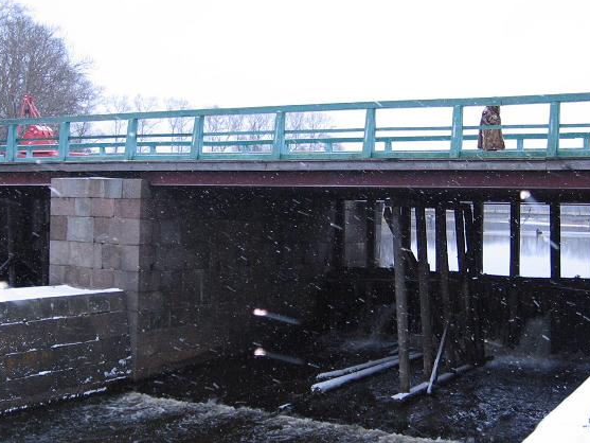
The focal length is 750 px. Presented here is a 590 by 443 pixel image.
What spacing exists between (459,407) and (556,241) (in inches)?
294

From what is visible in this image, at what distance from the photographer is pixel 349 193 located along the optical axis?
57.5 feet

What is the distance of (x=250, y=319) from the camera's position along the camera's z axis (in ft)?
64.8

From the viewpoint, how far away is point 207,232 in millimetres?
18097

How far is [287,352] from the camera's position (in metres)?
20.0

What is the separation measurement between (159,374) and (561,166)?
9.57m

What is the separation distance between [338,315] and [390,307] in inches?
70.9

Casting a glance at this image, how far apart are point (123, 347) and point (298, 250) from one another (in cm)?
733

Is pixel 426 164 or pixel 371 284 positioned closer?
pixel 426 164

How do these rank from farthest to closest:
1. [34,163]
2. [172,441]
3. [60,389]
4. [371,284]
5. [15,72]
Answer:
[15,72] > [371,284] > [34,163] > [60,389] > [172,441]

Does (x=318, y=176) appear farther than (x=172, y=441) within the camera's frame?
Yes

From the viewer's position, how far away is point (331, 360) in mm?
18931

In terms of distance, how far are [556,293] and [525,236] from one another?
62467 mm

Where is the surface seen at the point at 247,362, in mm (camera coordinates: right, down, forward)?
(-1183, 3512, 18514)

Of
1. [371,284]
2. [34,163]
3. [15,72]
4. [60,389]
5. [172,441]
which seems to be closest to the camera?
[172,441]

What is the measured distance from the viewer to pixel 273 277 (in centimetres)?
2080

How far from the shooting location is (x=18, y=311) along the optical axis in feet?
44.9

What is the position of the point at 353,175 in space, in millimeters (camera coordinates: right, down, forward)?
(1124, -888, 14456)

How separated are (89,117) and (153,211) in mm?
2635

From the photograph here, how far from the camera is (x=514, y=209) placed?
66.1 ft

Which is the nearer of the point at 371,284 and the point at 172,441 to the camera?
the point at 172,441

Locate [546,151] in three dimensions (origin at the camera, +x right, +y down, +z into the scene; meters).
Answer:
(4.19, -1.17, 12.50)

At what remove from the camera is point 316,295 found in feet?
74.5
